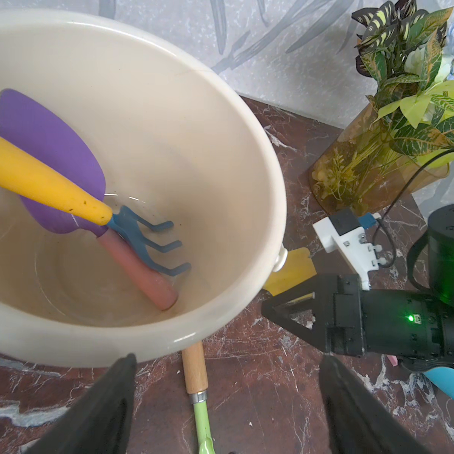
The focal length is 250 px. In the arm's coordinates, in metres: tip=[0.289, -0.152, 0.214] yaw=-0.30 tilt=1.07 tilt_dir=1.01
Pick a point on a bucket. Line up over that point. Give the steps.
Bucket: at (210, 129)
Going straight down, the gripper lands at: (139, 381)
Gap right in the picture: about 0.009 m
Gap up in the picture: about 0.184 m
Picture right, in the arm's axes = (cos(yaw), sin(yaw)) = (cos(-0.30), sin(-0.30)) = (0.955, -0.296)
Picture up, in the arm's axes = (-sin(yaw), cos(yaw)) = (0.296, 0.955)
Move = gap right * picture right + gap up * picture up = 0.009 * (0.955, -0.296) + 0.184 * (0.296, 0.955) = (0.063, 0.173) m
New position = tip + move = (0.289, -0.152) + (0.063, 0.173) = (0.352, 0.021) m
Length of the move = sqrt(0.063^2 + 0.173^2) = 0.184 m
Lined up before moving (within 0.02 m)? 0.184 >= 0.02, so no
